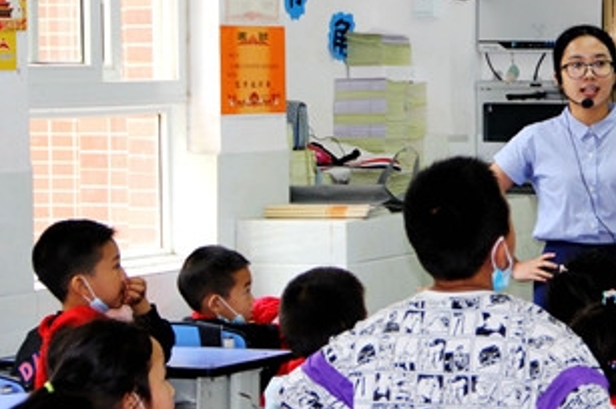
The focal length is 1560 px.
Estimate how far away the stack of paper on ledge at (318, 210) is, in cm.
582.0
